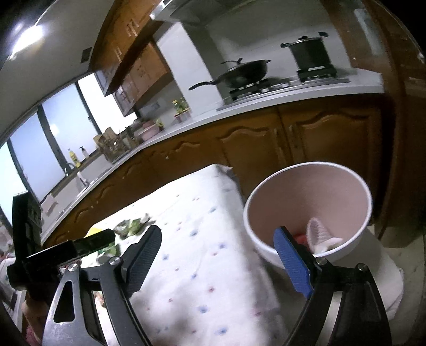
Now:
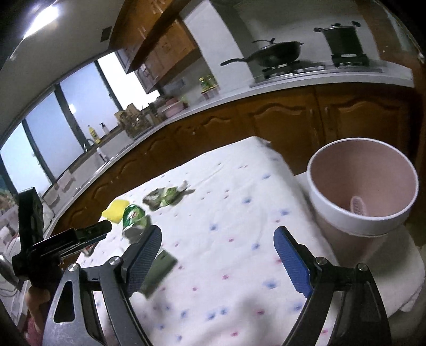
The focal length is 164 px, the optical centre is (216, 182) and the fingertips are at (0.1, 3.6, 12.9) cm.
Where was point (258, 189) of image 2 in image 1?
[204, 222]
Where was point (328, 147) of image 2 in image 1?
[281, 173]
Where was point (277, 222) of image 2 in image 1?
[214, 255]
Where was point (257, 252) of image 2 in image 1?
[195, 281]
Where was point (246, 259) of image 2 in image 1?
[188, 285]
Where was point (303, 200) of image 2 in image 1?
[243, 233]
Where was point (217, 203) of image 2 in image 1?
[171, 234]
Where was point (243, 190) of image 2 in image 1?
[192, 222]
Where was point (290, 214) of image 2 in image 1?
[226, 248]
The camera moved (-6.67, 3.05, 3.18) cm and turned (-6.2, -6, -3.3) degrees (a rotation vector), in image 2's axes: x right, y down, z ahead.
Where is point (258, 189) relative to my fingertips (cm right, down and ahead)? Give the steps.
Match in image 1: (204, 222)
Lens distortion: small
Corrected for the turn = (204, 222) rotated by (6.2, 6, 3.3) degrees = (220, 203)
Shift in x = 220 - 258 = -38 px
Pixels from centre = 220 - 216 = 4 px
Depth = (focal length * move right - pixels from centre * move ahead) / shift = (164 * (-6.67) - 4 * 3.18) / (-38) = (-1093.88 - 12.72) / (-38) = -1106.6 / (-38) = 29.1 cm
Right of the camera = (x - centre x) * depth / focal length = (258 - 216) * 29.1 / 164 = 7.5 cm
Down from the camera = (y - centre y) * depth / focal length = (189 - 182) * 29.1 / 164 = 1.2 cm
From the fingertips = (right, down, depth) - fingertips = (7.5, 1.2, 29.1) - (0.1, 3.6, 12.9) = (7.4, -2.4, 16.2) cm
Between the fingers? no
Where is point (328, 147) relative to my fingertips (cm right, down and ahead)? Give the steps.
Match in image 1: (281, 173)
Lens distortion: too large to triangulate
Depth by eye ~ 24.6 cm
Right of the camera ~ 20.8 cm
Down from the camera ~ -6.4 cm
From the fingertips = (right, down, depth) - fingertips = (20.8, -6.4, 24.6) - (0.1, 3.6, 12.9) = (20.7, -10.0, 11.7) cm
Between the fingers? no
